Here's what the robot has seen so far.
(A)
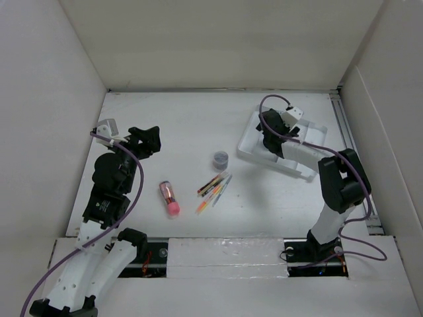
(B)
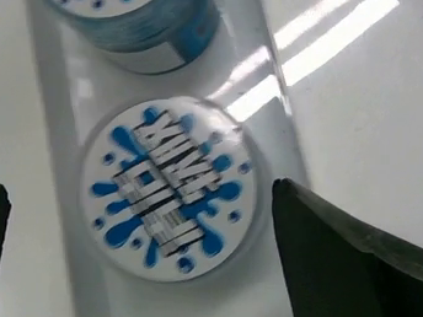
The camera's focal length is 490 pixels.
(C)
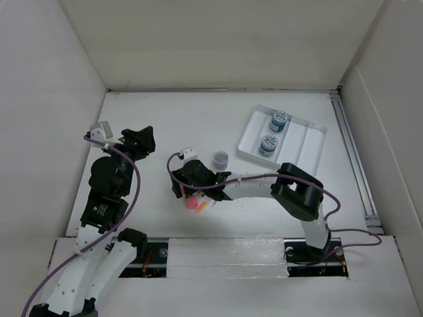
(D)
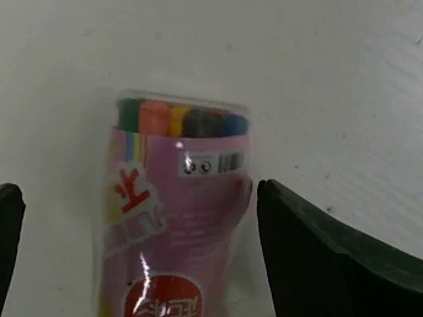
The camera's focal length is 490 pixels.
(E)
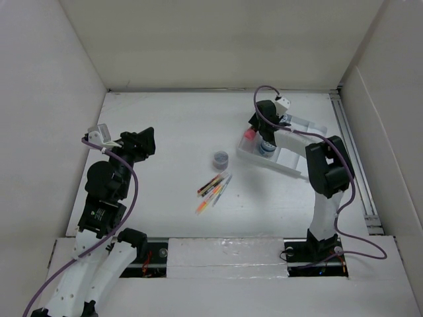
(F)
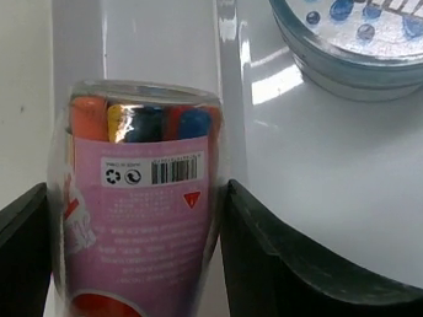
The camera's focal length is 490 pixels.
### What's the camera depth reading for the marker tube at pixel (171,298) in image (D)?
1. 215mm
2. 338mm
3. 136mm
3

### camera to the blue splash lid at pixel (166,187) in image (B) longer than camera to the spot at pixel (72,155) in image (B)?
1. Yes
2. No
2

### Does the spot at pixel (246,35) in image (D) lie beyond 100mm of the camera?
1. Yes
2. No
1

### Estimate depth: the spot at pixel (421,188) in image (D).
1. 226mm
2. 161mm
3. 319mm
2

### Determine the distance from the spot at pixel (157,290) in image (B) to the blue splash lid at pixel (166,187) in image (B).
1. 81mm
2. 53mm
2

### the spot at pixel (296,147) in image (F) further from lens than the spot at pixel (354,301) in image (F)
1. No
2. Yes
2

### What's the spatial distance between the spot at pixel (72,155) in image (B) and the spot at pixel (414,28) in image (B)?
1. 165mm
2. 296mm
1

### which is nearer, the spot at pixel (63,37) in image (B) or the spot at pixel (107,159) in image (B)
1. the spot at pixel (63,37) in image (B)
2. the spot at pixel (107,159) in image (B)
2

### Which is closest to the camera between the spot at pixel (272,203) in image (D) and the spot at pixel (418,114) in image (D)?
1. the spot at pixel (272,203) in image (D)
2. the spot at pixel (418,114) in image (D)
1

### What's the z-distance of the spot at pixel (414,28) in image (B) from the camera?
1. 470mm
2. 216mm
2

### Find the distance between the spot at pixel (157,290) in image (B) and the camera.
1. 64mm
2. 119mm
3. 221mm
3

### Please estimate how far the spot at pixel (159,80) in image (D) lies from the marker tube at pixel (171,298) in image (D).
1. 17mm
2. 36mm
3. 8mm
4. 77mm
4

